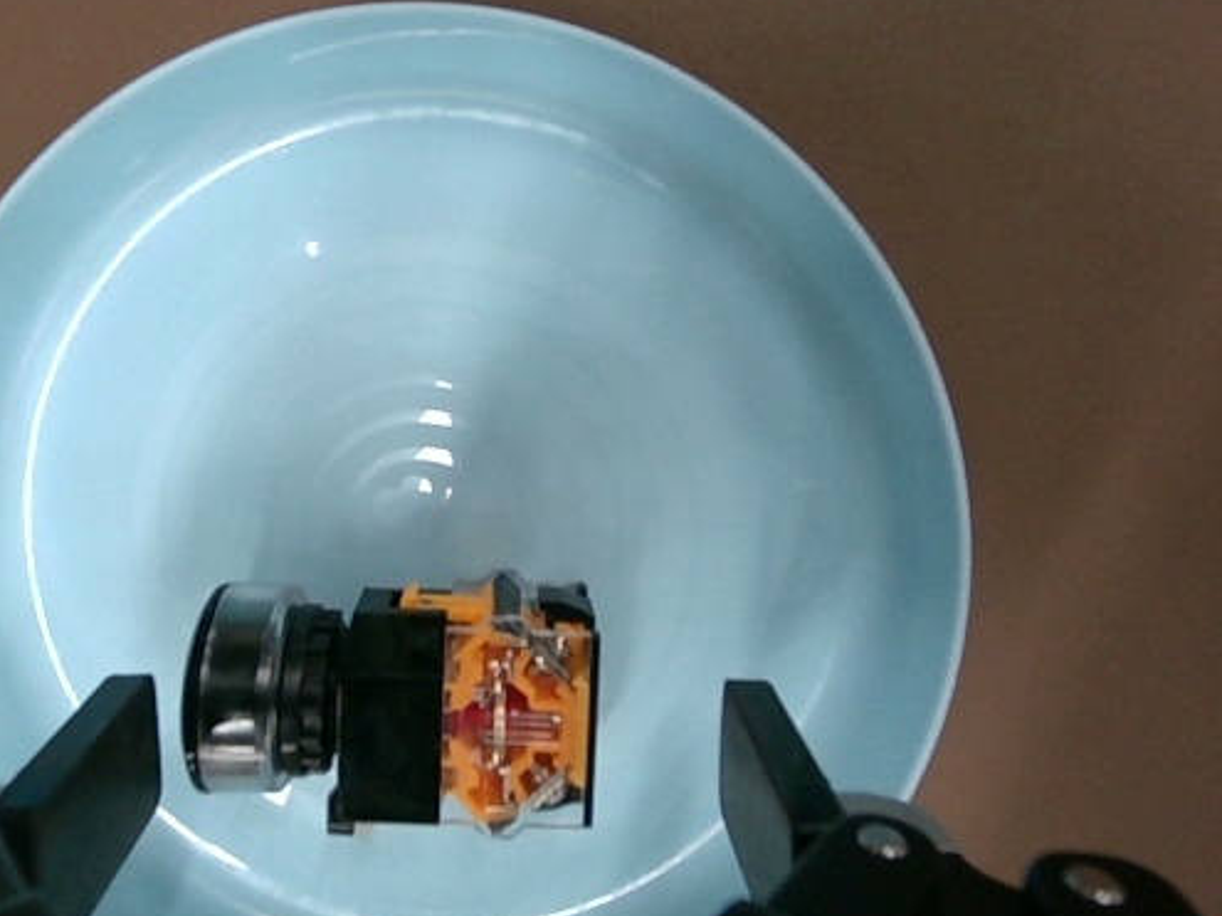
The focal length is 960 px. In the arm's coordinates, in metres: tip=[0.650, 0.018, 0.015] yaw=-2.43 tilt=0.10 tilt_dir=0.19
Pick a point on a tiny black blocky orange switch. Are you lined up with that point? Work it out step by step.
Tiny black blocky orange switch: pixel (398, 707)
Spot straight below the gripper: (439, 732)
Offset right in the image ≈ -0.004 m
Offset up in the image ≈ 0.010 m
Image right, in the arm's axes = (cos(yaw), sin(yaw)) = (cos(-2.43), sin(-2.43)) = (-0.757, -0.653)
Image up, in the arm's axes = (-sin(yaw), cos(yaw)) = (0.653, -0.757)
Move = offset right × image right + offset up × image up = -0.004 × (-0.757, -0.653) + 0.010 × (0.653, -0.757) = (0.010, -0.005) m
New position = tip + move = (0.650, 0.018) + (0.010, -0.005) = (0.660, 0.013) m
Length of the move = √(0.010² + (-0.005)²) = 0.011 m
Lined up (within 0.02 m)? 0.011 < 0.02, so yes
